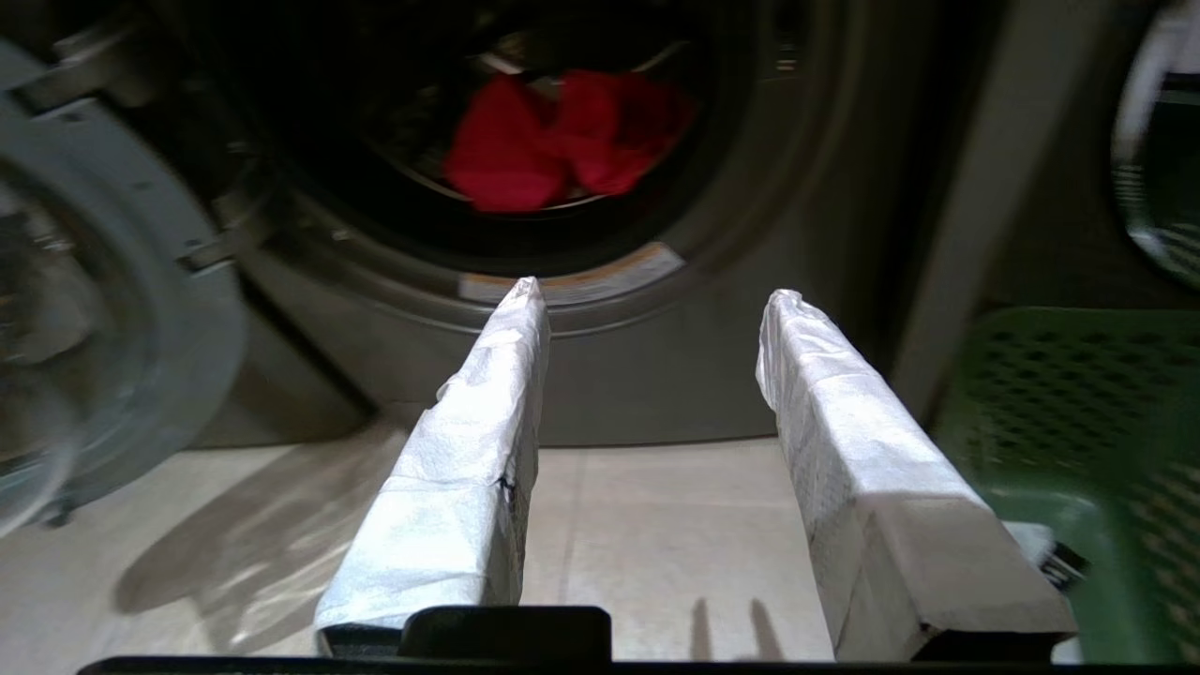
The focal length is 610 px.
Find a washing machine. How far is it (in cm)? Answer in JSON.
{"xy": [655, 384], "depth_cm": 73.8}
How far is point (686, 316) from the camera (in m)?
0.65
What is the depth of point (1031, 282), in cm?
54.4
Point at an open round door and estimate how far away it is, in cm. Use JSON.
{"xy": [84, 329], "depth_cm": 50.2}
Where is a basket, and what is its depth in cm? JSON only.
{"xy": [1078, 402], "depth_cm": 64.5}
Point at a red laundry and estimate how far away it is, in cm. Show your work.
Pixel: (562, 142)
Opposite edges: (563, 74), (568, 192)
Size in the image = sqrt((568 - 563)^2 + (192 - 74)^2) = 118 px
Actual size ≈ 11.7 cm
Depth = focal length * actual size / size in the image = 610 * 11.7 / 118 = 60.5 cm
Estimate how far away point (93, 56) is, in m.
0.43
